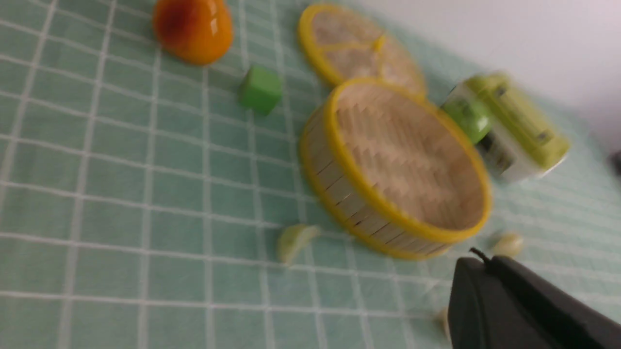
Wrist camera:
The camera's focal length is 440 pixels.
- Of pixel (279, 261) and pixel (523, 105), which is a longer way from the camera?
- pixel (523, 105)
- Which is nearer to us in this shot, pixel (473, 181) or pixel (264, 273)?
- pixel (264, 273)
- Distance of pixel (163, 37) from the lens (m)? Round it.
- about 0.42 m
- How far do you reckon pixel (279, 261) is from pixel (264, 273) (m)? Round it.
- about 0.02 m
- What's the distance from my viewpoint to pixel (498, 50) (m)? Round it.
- about 0.87 m
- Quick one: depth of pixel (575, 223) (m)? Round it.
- about 0.79 m
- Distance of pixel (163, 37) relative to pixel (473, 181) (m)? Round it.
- about 0.39 m
